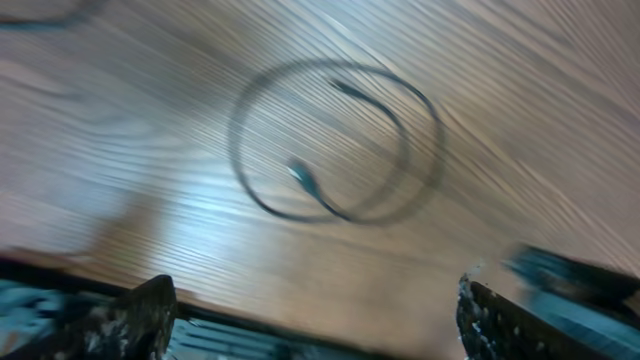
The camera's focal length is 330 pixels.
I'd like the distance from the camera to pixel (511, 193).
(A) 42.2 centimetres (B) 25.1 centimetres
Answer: (A) 42.2 centimetres
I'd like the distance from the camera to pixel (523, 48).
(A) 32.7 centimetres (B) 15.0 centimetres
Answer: (A) 32.7 centimetres
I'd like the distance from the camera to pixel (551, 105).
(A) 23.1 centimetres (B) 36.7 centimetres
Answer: (B) 36.7 centimetres
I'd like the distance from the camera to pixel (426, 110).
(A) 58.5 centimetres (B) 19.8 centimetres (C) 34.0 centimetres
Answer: (C) 34.0 centimetres
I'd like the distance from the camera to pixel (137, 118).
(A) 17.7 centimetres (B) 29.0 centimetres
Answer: (B) 29.0 centimetres
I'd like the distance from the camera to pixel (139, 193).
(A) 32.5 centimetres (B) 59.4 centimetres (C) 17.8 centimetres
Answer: (A) 32.5 centimetres
